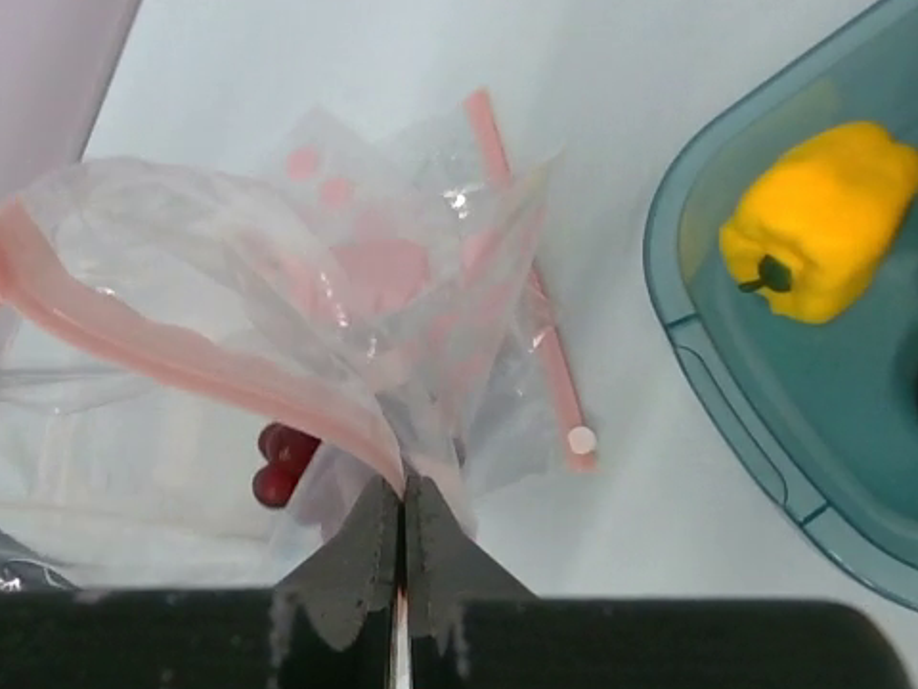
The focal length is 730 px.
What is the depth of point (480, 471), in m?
0.452
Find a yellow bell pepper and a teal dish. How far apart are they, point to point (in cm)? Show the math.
Yellow bell pepper: pixel (819, 222), depth ~ 32.2 cm
Teal dish: pixel (704, 379), depth ~ 34.7 cm
Offset in the image plane ~ 8.3 cm
Depth offset = 34.7 - 32.2 = 2.5 cm
Straight-line distance = sqrt(offset in the image plane**2 + depth offset**2) = sqrt(8.3**2 + 2.5**2) = 8.7 cm
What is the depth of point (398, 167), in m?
0.506
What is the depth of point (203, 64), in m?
0.591
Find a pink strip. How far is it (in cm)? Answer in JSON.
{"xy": [557, 370], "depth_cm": 44.1}
